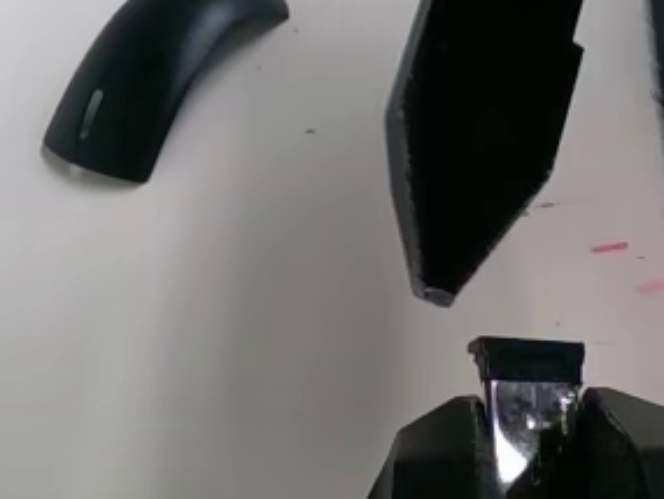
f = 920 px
Query: From the camera's point of view, is the receiver at (530, 409) more than 20 cm away?
Result: No.
Query: Checking: how far is the receiver at (530, 409) from the surface at (567, 420)?
Result: Around 0.4 cm.
Query: what is distance of the surface at (567, 420) to the camera
Result: It's roughly 9.8 cm from the lens.
Query: What distance separates the surface at (215, 152) from the camera?
Result: It's about 35.8 cm away.
Query: What's the distance between the surface at (64, 127) and the surface at (485, 211)?
Result: About 26.1 cm.
Query: What's the depth to the surface at (64, 127)?
Result: I'd estimate 37.6 cm.
